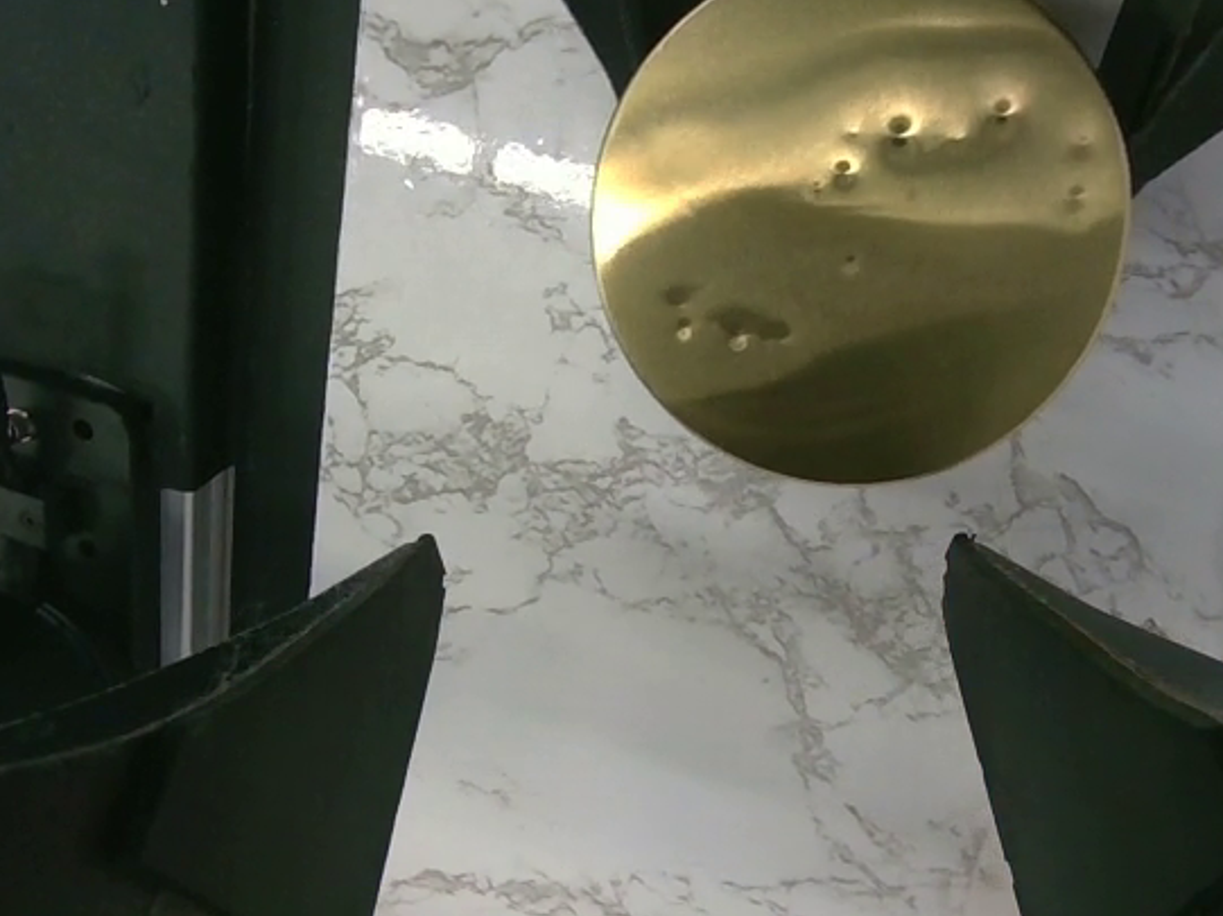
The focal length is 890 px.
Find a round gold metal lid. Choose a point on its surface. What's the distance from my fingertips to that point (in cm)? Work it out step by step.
Where the fingertips would meet: at (689, 578), depth ≈ 14.9 cm
Round gold metal lid: at (857, 225), depth ≈ 13.2 cm
Ahead = object depth − fingertip depth = 13.2 − 14.9 = -1.7 cm
Right of the fingertips ≈ 2.5 cm
Down from the fingertips ≈ -5.5 cm
Total distance = √(ahead² + right² + down²) = √((-1.7)² + 2.5² + (-5.5)²) = 6.3 cm
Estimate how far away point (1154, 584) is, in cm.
22.0
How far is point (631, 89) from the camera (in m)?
0.132
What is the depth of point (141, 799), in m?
0.071
